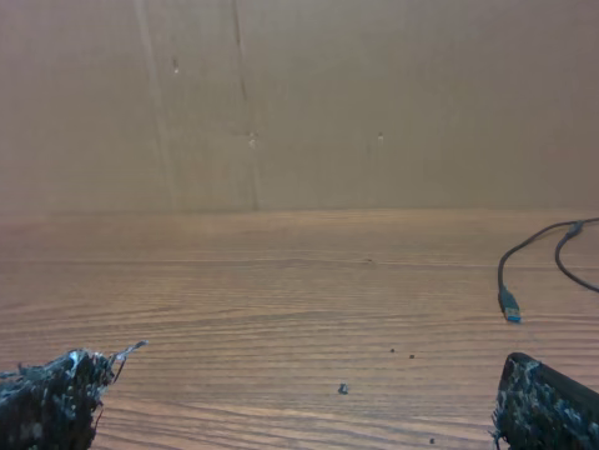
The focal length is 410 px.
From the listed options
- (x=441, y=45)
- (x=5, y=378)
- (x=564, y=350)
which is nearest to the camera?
(x=564, y=350)

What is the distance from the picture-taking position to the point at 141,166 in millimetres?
664

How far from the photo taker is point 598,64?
1.669ft

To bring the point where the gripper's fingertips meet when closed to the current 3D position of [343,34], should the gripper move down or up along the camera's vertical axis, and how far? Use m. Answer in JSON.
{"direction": "up", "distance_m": 0.290}

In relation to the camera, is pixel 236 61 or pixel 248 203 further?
pixel 248 203

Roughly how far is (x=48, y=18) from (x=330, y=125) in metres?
0.441

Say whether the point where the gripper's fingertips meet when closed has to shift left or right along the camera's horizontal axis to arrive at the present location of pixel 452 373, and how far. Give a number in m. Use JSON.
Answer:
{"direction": "right", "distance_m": 0.123}

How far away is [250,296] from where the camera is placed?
0.445 metres

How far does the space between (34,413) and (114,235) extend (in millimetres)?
598

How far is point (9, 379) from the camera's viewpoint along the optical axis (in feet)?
1.184

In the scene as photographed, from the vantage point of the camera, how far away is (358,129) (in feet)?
1.928

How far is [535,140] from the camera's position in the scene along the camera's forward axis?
1.828ft

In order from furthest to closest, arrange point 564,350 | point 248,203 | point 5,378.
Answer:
point 248,203 > point 5,378 > point 564,350

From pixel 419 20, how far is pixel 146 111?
41.7 centimetres

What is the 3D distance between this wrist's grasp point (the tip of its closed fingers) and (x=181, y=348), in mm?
317

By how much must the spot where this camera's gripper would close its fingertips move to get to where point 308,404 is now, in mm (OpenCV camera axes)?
(6, 104, 217)

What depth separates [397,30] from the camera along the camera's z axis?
528mm

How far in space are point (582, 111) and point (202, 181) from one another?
1.829 ft

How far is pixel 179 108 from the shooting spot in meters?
0.615

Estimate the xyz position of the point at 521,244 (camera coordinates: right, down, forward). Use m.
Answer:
(0.277, 0.024, 0.500)

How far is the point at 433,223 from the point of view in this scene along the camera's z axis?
0.572 meters

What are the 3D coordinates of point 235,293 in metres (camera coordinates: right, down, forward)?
(-0.072, 0.076, 0.455)

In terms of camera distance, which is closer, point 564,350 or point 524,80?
point 564,350

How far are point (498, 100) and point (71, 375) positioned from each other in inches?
23.43

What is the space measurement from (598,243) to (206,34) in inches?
22.90

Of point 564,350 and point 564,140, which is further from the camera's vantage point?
point 564,140

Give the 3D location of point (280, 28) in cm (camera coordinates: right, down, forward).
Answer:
(-2.6, -26.8, 54.9)
